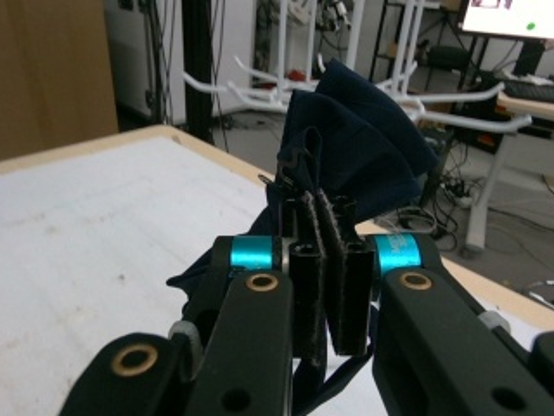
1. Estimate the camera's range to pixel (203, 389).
approx. 47 millimetres
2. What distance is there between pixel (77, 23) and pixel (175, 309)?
approx. 1991 millimetres
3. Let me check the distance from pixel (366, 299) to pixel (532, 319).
approx. 402 millimetres
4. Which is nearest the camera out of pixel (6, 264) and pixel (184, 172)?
pixel (6, 264)
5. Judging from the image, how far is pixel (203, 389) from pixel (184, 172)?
approx. 561 millimetres
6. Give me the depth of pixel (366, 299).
approx. 82 millimetres
